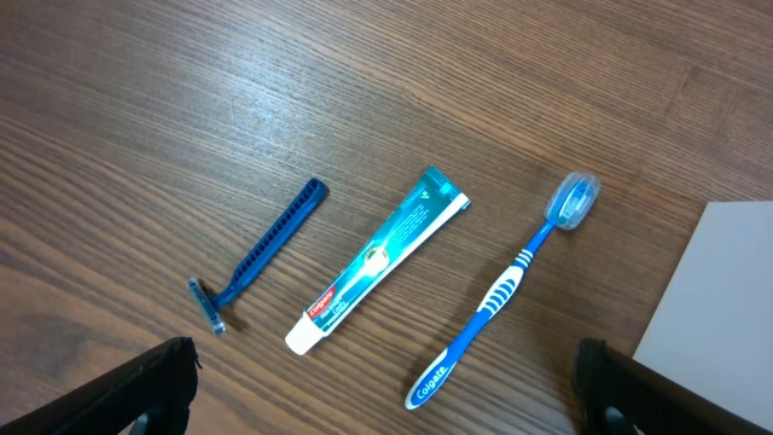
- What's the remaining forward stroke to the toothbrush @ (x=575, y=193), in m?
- 0.149 m.
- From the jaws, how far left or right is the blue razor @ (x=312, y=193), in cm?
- 4.7 cm to the left.
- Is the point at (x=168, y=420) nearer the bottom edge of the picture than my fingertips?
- Yes.
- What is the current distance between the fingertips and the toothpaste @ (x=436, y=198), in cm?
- 16.5 cm.
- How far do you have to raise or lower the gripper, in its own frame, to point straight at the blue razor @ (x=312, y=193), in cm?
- 2.4 cm down.
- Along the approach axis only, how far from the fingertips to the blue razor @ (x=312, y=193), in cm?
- 16.1 cm.
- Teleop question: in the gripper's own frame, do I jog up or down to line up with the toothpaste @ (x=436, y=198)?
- Down.
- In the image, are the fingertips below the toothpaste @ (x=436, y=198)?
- Yes.
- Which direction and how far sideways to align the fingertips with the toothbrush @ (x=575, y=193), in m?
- 0.115 m to the right.
